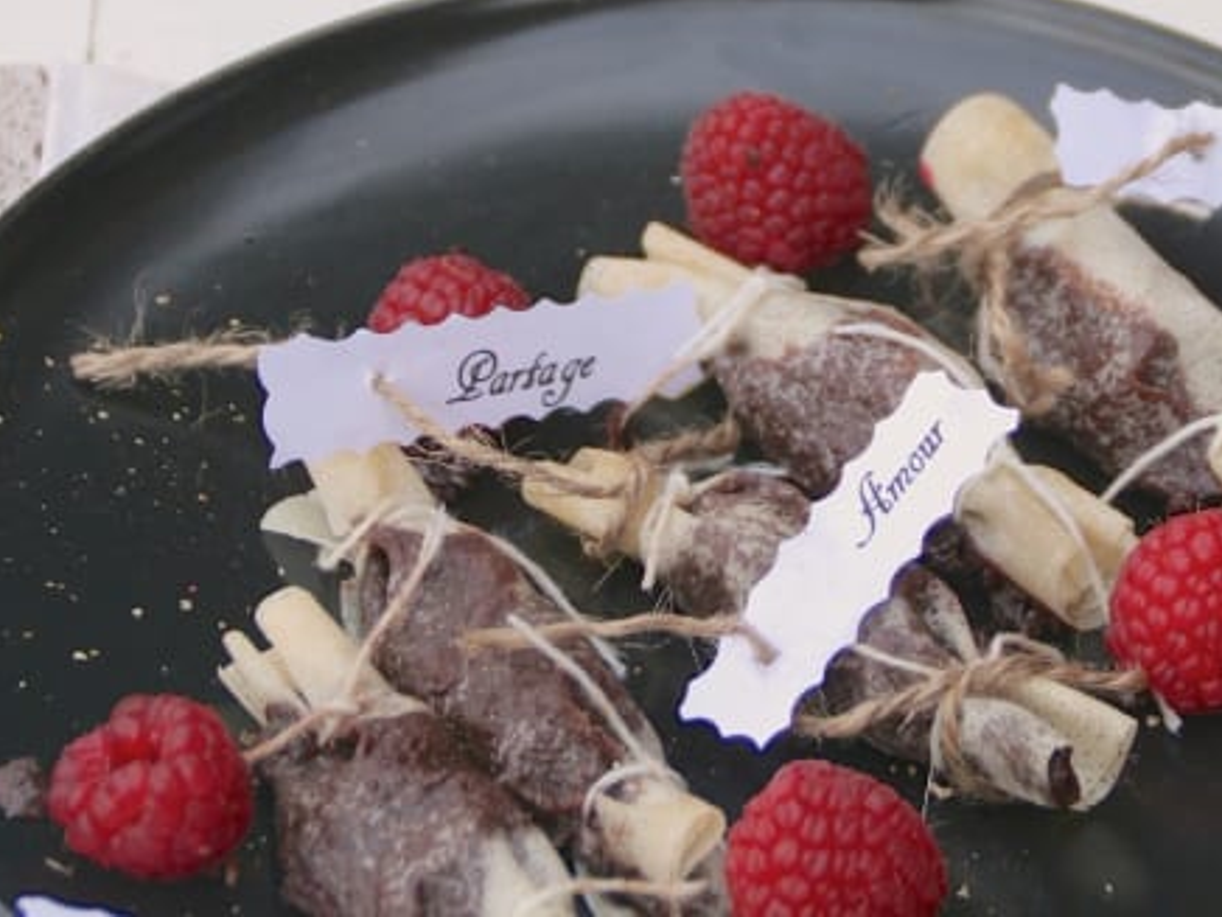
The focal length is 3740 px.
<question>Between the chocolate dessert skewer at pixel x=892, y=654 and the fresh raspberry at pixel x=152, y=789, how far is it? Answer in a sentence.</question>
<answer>A straight line from the fresh raspberry at pixel x=152, y=789 to the chocolate dessert skewer at pixel x=892, y=654 would be 0.075 m long.</answer>
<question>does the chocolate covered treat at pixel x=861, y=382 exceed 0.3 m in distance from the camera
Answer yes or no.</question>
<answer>Yes.</answer>
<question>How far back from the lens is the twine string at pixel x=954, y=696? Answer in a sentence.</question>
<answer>The distance from the camera to the twine string at pixel x=954, y=696 is 0.368 m.</answer>
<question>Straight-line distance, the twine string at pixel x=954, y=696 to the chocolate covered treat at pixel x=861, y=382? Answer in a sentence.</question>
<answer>The straight-line distance between the twine string at pixel x=954, y=696 and the chocolate covered treat at pixel x=861, y=382 is 0.044 m.</answer>
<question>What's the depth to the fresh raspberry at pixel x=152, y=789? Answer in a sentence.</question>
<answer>Along the camera's viewing axis, the fresh raspberry at pixel x=152, y=789 is 0.357 m out.</answer>
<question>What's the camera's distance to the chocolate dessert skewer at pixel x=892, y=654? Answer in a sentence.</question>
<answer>The depth at the chocolate dessert skewer at pixel x=892, y=654 is 0.376 m.</answer>
